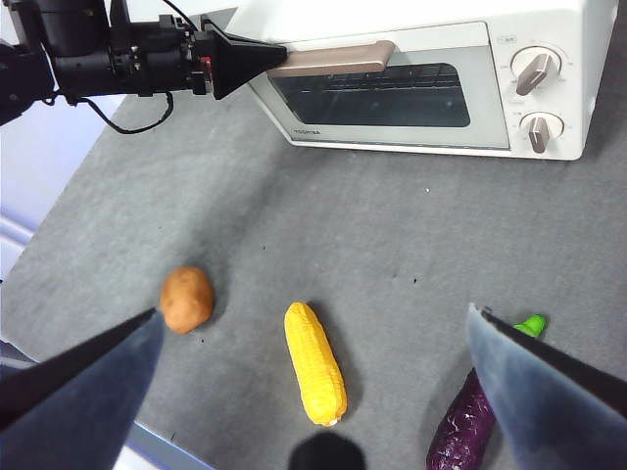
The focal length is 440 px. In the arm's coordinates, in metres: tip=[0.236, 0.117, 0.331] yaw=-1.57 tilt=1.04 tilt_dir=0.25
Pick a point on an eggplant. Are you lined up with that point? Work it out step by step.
Eggplant: pixel (469, 430)
Going straight down, the gripper lands at: (459, 461)
Offset right in the picture: about 0.012 m
Offset up in the picture: about 0.021 m
Picture right, in the arm's axes = (cos(yaw), sin(yaw)) = (cos(-1.57), sin(-1.57)) = (0.001, -1.000)
Picture up, in the arm's axes = (-sin(yaw), cos(yaw)) = (1.000, 0.001)
Move = offset right * picture right + offset up * picture up = 0.012 * (0.001, -1.000) + 0.021 * (1.000, 0.001) = (0.021, -0.012) m
Goal = tip + move = (0.236, 0.117) + (0.021, -0.012) = (0.257, 0.105) m
Length of the move = sqrt(0.021^2 + (-0.012)^2) = 0.024 m
Lined up (within 0.02 m)? 0.024 >= 0.02, so no
